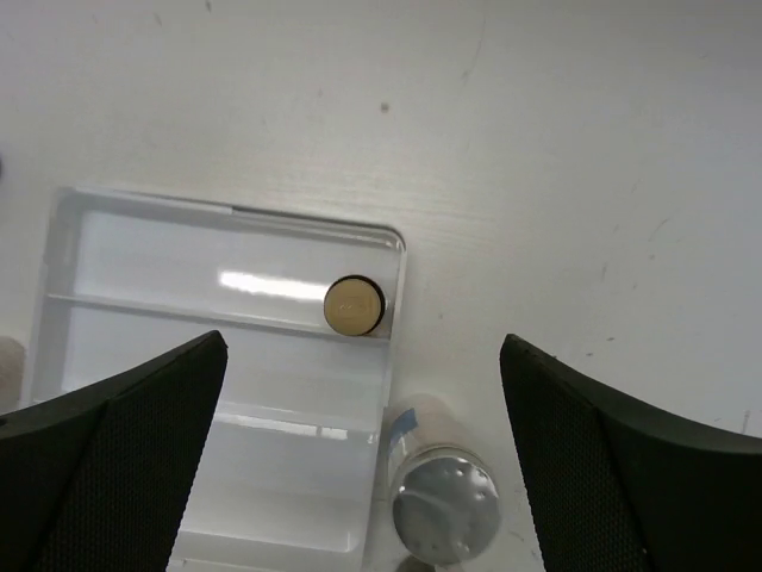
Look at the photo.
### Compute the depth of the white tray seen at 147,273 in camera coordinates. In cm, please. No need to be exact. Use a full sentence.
The white tray seen at 147,273 has a depth from the camera of 37 centimetres.

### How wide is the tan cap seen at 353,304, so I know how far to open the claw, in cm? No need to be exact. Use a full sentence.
To fit around the tan cap seen at 353,304, the fingers should spread 3 centimetres.

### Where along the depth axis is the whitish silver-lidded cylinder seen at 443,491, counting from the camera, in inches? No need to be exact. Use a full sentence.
The depth of the whitish silver-lidded cylinder seen at 443,491 is 9 inches.

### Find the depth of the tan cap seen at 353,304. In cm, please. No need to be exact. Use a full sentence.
Seen from the camera, the tan cap seen at 353,304 lies at a depth of 22 centimetres.

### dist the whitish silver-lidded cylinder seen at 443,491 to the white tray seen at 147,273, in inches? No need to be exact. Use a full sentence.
In the real scene, the whitish silver-lidded cylinder seen at 443,491 and the white tray seen at 147,273 are separated by 11 inches, point to point.

